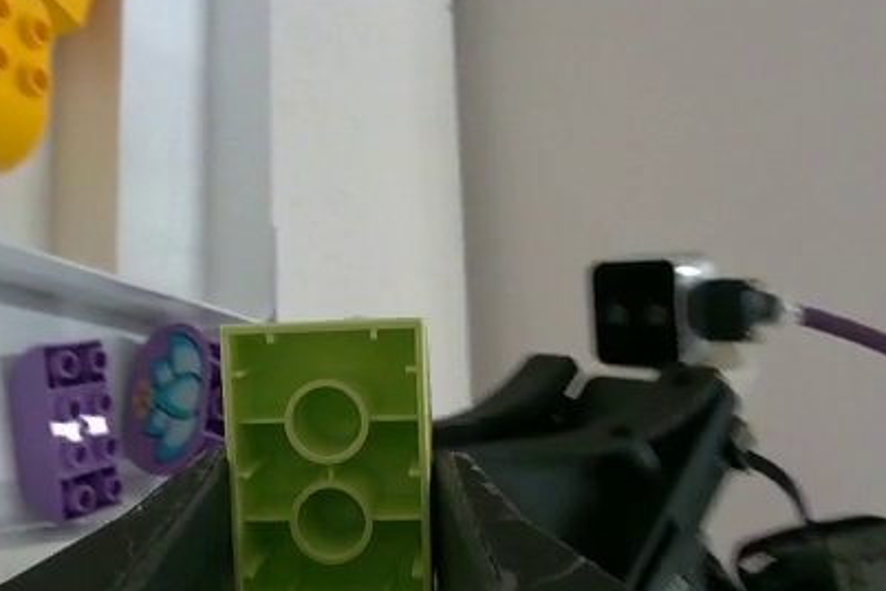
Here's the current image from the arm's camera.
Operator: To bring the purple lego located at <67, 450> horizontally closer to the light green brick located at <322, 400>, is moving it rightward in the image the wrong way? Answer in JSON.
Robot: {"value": "no"}
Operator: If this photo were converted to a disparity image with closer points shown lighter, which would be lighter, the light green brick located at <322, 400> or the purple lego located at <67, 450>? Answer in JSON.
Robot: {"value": "the light green brick"}
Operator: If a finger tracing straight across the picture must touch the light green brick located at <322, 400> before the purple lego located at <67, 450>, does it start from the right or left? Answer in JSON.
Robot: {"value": "right"}
